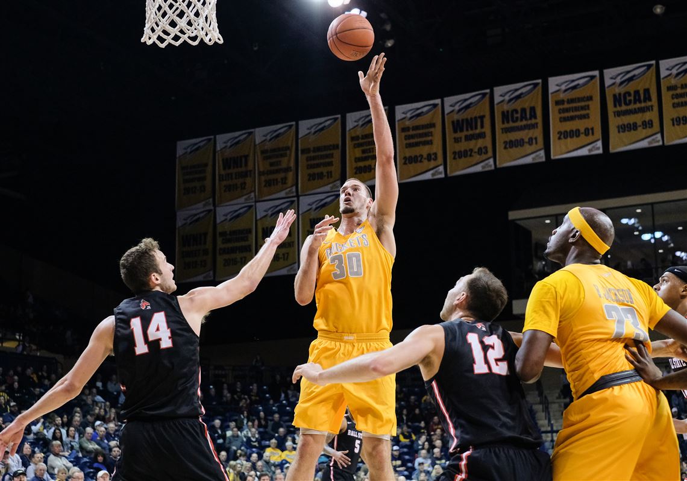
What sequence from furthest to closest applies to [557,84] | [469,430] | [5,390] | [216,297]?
1. [557,84]
2. [5,390]
3. [216,297]
4. [469,430]

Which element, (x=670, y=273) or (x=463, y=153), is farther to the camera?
(x=463, y=153)

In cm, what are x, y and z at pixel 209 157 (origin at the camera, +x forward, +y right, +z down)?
(2300, -382, -236)

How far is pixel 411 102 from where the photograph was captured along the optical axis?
2330cm

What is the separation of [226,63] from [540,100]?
8924 mm

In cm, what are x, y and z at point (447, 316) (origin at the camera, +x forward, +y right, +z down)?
(457, 59, 43)

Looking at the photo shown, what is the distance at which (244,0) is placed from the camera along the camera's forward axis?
19844 mm

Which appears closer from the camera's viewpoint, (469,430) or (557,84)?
(469,430)

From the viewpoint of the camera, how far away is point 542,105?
19.7m

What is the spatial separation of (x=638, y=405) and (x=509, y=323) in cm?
1997

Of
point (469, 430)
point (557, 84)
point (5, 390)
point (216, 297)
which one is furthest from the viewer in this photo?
point (557, 84)

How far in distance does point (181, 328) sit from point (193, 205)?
1868 cm

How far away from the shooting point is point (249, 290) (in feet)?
17.2

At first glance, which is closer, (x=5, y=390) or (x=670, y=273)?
(x=670, y=273)

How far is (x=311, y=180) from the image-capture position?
71.4 ft

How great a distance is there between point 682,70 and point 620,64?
351cm

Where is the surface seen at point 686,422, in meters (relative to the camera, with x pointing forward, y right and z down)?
(5.30, 2.25, 1.19)

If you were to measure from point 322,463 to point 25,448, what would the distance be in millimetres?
5851

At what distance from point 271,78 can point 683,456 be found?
14007mm

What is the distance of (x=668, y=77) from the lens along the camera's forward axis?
18422 millimetres

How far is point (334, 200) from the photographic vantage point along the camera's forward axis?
21469 millimetres

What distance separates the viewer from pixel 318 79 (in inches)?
926

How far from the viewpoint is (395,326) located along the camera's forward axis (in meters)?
24.9
